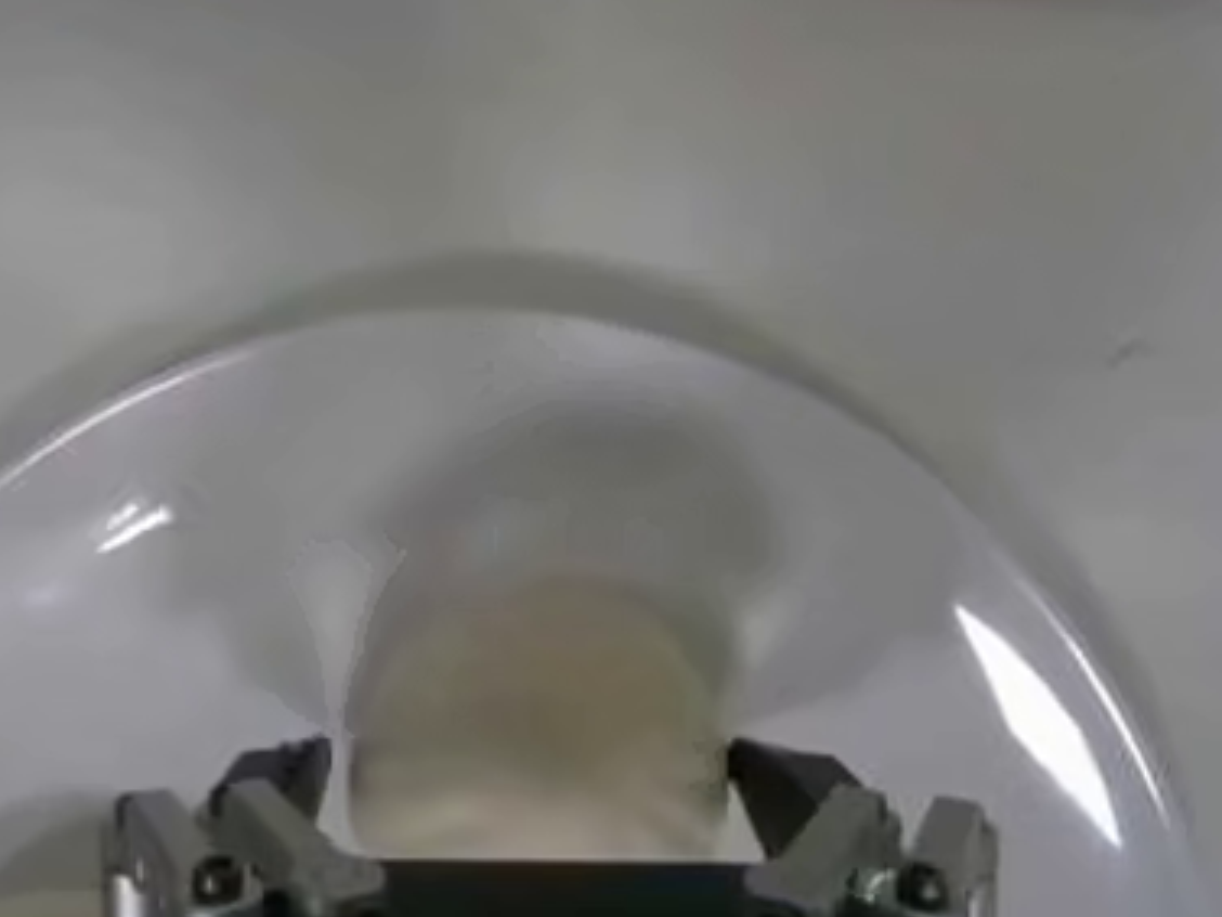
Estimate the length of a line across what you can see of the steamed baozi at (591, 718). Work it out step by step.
Real span: about 8.1 cm
Endpoints: (355, 718), (719, 718)
Apparent span = 719 - 355 = 364 px
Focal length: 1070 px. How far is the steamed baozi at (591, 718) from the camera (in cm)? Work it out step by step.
Distance from the camera = focal length * real span / apparent span = 1070 * 8.1 / 364 = 23.8 cm
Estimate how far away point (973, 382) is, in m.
0.263
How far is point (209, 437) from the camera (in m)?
0.234
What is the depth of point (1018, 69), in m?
0.273
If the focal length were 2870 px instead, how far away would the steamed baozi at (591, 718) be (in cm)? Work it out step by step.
Distance from the camera = focal length * real span / apparent span = 2870 * 8.1 / 364 = 63.9 cm
